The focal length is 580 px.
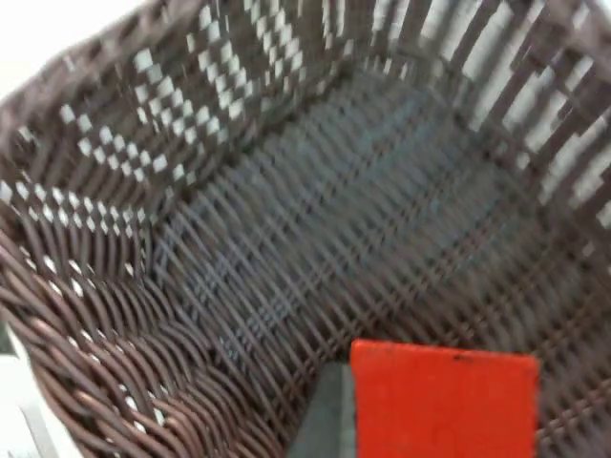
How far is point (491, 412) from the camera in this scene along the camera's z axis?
5.96 inches

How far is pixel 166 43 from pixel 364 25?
77mm

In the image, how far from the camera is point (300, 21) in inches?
8.03

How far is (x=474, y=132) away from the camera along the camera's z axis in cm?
22.0

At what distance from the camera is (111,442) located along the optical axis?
157mm

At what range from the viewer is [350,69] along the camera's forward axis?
226 millimetres

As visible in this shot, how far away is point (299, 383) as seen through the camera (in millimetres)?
206

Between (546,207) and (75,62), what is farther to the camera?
(546,207)

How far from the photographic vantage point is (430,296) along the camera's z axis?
0.21 metres

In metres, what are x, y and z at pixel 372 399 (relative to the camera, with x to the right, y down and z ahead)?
(0.018, 0.041, 0.153)

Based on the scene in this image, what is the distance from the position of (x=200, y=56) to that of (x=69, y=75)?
0.135 feet

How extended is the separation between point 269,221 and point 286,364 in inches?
2.08

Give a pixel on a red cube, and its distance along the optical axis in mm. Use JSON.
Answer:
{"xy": [444, 402], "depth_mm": 152}

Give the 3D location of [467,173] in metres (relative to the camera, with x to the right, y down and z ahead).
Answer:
(0.061, -0.027, 0.219)

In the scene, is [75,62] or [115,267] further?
[115,267]

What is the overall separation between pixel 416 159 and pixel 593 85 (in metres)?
0.06

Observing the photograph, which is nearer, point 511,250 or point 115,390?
point 115,390

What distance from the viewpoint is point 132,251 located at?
0.21 m
